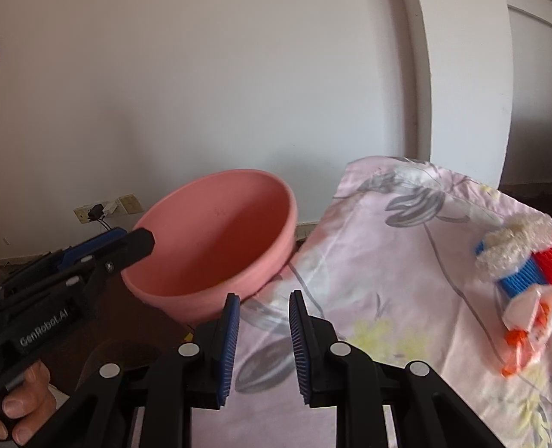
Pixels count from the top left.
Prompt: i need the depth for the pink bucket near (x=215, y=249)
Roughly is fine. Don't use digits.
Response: Seventeen inches.

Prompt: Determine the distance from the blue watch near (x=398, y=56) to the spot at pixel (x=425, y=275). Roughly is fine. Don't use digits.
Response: Not in view.

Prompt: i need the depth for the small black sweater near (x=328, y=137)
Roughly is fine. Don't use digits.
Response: No small black sweater in this image.

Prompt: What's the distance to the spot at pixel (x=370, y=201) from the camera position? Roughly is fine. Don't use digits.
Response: Twelve inches.

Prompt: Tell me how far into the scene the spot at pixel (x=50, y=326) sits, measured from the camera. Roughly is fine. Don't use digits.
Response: Three inches.

